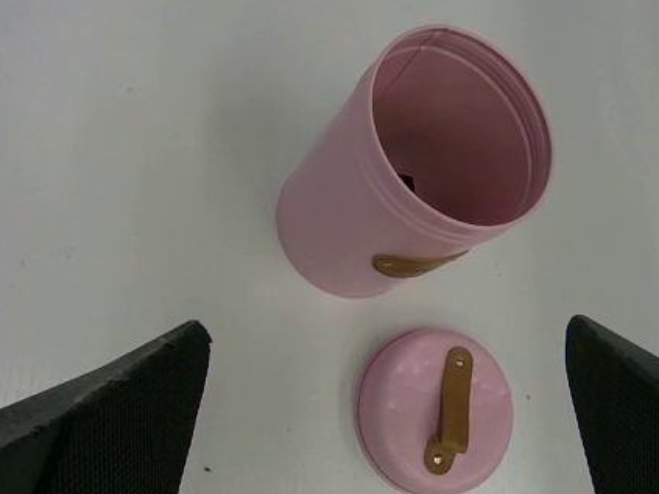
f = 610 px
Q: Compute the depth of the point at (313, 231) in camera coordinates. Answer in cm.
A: The point at (313, 231) appears at a camera distance of 35.5 cm.
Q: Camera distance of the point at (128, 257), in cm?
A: The distance from the camera to the point at (128, 257) is 37.1 cm.
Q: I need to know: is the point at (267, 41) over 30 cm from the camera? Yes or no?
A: yes
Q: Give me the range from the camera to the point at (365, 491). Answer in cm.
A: The range from the camera to the point at (365, 491) is 37.6 cm.
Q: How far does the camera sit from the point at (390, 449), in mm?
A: The point at (390, 449) lies at roughly 368 mm from the camera.
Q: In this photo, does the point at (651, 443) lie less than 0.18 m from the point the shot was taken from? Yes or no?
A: yes
